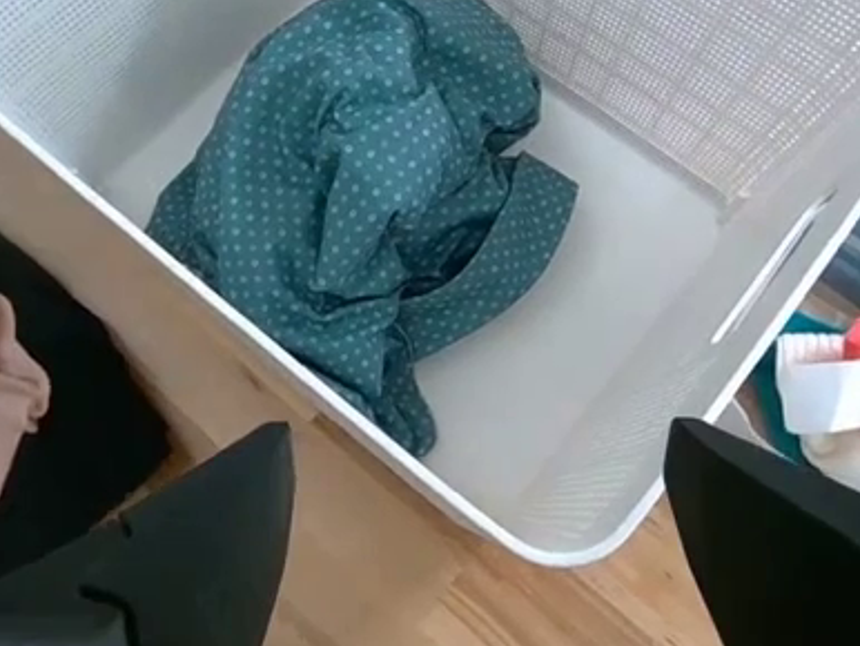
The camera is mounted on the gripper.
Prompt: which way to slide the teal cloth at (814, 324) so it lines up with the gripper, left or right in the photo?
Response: left

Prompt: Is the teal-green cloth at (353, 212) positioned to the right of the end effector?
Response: No

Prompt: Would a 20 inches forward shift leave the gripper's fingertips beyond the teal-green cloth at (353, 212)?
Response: Yes

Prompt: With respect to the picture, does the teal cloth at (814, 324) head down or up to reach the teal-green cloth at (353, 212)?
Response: up

